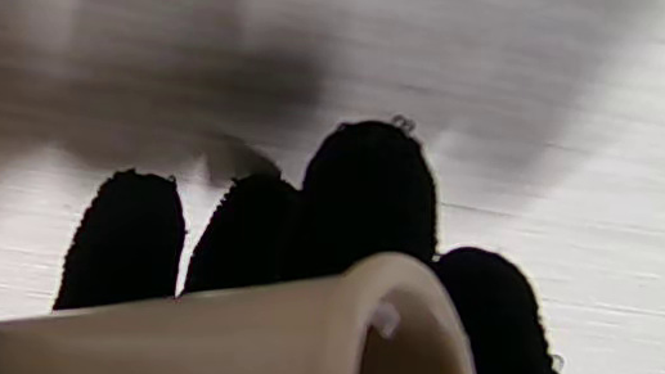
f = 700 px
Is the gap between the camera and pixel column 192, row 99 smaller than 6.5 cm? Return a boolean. False
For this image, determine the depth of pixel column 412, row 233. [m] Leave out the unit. 0.083
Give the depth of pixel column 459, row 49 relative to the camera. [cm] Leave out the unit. 10.6
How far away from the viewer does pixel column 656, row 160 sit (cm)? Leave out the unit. 13.2
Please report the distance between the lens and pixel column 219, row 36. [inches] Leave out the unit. 4.0
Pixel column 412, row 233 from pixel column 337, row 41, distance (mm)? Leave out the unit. 35
